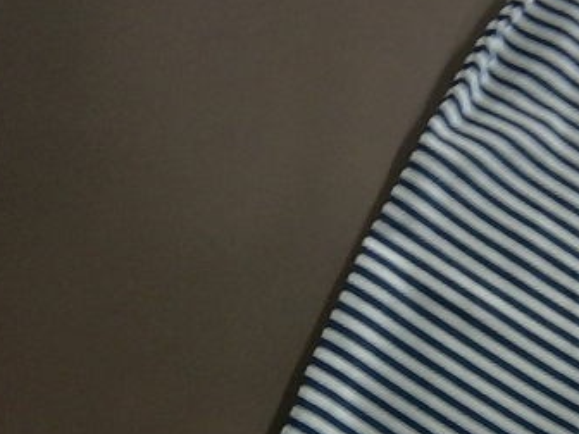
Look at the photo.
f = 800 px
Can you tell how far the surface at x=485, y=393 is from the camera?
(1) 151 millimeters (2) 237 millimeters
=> 2
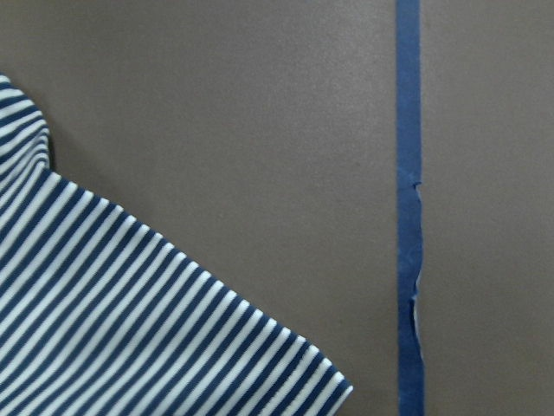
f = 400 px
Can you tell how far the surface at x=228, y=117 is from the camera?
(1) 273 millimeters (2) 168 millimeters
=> 2
